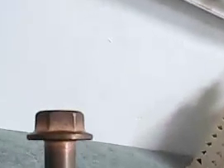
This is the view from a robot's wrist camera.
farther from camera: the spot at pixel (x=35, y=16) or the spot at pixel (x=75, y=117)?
The spot at pixel (x=35, y=16)
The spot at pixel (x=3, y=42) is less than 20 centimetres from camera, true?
No
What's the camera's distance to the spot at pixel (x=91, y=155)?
52.9 centimetres
